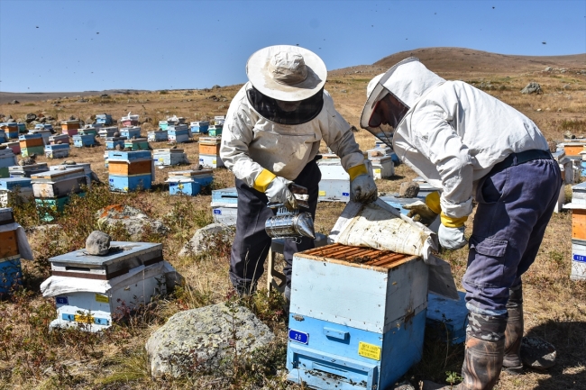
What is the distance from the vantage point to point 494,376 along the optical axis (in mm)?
2617

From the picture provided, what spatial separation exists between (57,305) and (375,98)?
9.79 ft

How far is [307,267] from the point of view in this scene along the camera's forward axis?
2.85m

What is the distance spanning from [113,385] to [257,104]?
204 cm

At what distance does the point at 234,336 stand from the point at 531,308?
2.59m

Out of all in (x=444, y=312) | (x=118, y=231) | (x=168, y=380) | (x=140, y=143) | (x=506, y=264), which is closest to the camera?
(x=506, y=264)

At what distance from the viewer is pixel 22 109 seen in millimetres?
38281

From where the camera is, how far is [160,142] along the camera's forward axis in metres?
18.9

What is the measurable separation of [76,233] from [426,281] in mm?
4702

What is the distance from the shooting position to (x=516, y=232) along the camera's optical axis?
2570 mm

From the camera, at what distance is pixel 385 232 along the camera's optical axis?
3115 millimetres

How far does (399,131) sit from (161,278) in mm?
2652

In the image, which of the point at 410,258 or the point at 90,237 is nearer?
the point at 410,258

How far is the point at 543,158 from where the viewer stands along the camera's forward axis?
2.64 metres

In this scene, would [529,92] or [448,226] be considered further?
[529,92]

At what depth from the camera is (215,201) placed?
6992mm

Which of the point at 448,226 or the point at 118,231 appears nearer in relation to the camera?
the point at 448,226

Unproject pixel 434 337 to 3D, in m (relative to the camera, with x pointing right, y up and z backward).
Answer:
(0.97, -0.97, -3.42)

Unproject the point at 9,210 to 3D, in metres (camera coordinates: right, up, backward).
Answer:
(-2.57, -0.14, -4.53)

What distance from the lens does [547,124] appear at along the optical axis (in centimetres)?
1962

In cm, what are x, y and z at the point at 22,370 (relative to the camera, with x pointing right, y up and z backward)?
(-178, -116, -330)

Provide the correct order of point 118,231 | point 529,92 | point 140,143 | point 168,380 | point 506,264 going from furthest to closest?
point 529,92 > point 140,143 > point 118,231 > point 168,380 > point 506,264

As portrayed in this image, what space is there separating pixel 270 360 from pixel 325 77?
75.9 inches
